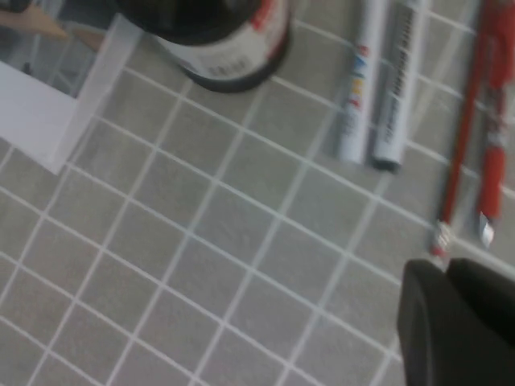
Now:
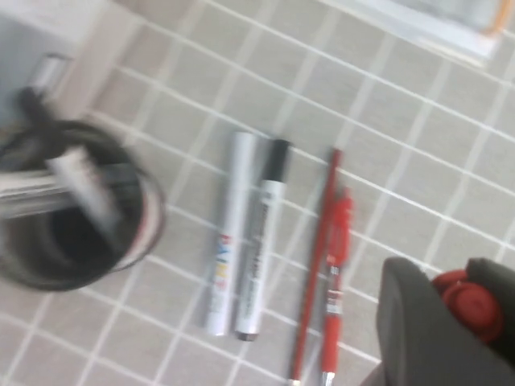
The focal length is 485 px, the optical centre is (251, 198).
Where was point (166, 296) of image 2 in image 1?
[293, 122]
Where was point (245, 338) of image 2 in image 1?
[385, 166]
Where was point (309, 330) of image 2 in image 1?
[463, 168]
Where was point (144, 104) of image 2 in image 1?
out of view
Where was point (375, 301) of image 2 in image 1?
out of view
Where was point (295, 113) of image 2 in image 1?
out of view
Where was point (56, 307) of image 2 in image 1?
[179, 126]
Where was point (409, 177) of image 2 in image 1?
out of view
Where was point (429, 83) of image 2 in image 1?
out of view
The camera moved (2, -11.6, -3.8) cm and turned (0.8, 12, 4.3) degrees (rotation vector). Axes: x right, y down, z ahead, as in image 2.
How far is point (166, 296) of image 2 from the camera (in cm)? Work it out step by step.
Same point in image 1: (293, 122)
Lens distortion: small
Without the rotation = (293, 122) rotated by (-0.8, -12, -4.3) degrees = (186, 129)
Disparity in y = 129 - 296 = -167 px
Pixels from centre = 129 - 198 = -69 px
Depth = (focal length * move down - pixels from centre * move ahead) / disparity = (485 * (-11.6) - (-69) * (-3.8)) / (-167) = (-5626 - 262.2) / (-167) = -5888.2 / (-167) = 35.3 cm
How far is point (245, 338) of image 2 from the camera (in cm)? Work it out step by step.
Same point in image 1: (385, 166)
Lens distortion: small
Without the rotation = (385, 166) rotated by (-0.8, -12, -4.3) degrees = (278, 168)
Disparity in y = 168 - 338 = -170 px
Pixels from centre = 168 - 198 = -30 px
Depth = (focal length * move down - pixels from centre * move ahead) / disparity = (485 * (-11.6) - (-30) * (-3.8)) / (-170) = (-5626 - 114) / (-170) = -5740 / (-170) = 33.8 cm
